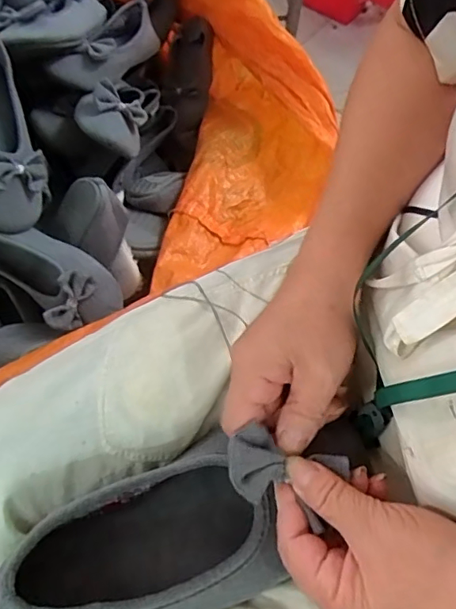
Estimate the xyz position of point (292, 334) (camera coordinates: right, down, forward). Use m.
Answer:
(0.037, 0.017, 0.300)

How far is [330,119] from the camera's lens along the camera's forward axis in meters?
0.75

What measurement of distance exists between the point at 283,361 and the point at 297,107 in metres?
0.57

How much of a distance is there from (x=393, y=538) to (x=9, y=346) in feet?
1.60

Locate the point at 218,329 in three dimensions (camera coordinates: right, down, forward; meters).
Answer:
(-0.007, 0.018, 0.371)

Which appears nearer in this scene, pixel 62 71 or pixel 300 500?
pixel 300 500

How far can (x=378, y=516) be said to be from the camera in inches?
10.32

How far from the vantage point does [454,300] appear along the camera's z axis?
238mm

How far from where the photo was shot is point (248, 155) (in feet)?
2.66

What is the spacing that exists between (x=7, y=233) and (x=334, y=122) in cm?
47.4

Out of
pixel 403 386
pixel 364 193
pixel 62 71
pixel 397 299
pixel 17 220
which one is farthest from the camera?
pixel 62 71

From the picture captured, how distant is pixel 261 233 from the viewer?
70.1 cm

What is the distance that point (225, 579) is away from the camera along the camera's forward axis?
0.30 m

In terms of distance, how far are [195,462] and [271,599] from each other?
0.294 feet

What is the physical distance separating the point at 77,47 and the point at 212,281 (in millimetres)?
507

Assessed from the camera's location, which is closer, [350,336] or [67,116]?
[350,336]

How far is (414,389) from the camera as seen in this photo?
9.69 inches

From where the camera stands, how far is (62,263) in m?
0.61

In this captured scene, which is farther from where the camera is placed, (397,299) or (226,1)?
(226,1)

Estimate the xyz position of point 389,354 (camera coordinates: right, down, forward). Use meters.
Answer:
(0.092, 0.028, 0.298)

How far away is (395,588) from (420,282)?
0.14 meters

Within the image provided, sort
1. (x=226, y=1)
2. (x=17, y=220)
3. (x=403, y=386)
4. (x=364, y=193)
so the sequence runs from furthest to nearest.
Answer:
(x=226, y=1)
(x=17, y=220)
(x=364, y=193)
(x=403, y=386)

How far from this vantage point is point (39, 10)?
68.7cm
